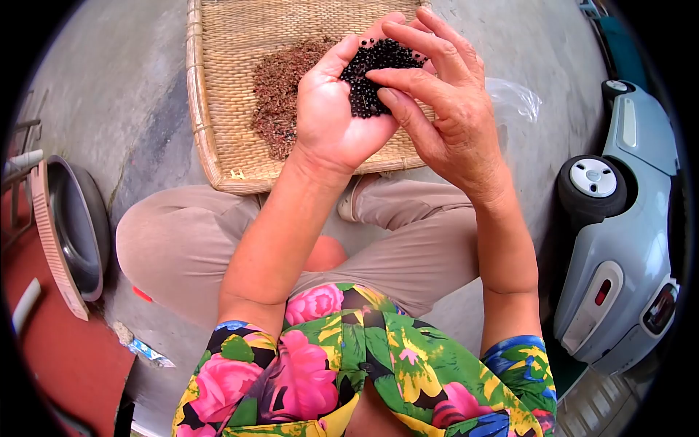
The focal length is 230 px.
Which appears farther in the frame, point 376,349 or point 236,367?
point 376,349

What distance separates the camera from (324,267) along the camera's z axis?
52.6cm

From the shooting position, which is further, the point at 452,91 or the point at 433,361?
the point at 433,361

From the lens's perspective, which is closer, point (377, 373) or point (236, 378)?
point (236, 378)

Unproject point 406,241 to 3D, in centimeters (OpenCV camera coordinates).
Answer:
(9.9, 2.2, 34.6)

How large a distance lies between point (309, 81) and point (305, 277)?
0.326 metres

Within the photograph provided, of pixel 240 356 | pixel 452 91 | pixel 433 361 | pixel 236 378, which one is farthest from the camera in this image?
pixel 433 361

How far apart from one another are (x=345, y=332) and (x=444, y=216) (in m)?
0.213

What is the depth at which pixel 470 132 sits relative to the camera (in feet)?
0.362

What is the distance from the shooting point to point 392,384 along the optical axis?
0.163m

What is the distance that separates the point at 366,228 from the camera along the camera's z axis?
2.151 ft

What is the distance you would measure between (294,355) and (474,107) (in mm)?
237

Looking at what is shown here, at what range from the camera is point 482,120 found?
0.106 meters

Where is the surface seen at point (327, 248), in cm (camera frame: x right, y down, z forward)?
(-4.3, 5.5, 58.5)

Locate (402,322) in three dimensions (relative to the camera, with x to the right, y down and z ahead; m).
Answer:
(0.070, 0.114, 0.246)

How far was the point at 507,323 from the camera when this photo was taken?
194 millimetres

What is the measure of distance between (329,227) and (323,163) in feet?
1.569

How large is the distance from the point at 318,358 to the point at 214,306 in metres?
0.146

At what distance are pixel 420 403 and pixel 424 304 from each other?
0.756ft

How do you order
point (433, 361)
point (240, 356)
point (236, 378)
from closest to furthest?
1. point (236, 378)
2. point (240, 356)
3. point (433, 361)

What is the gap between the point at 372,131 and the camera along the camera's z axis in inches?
6.20

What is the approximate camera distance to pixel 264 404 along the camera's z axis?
126 mm

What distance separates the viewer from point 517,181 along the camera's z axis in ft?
2.639
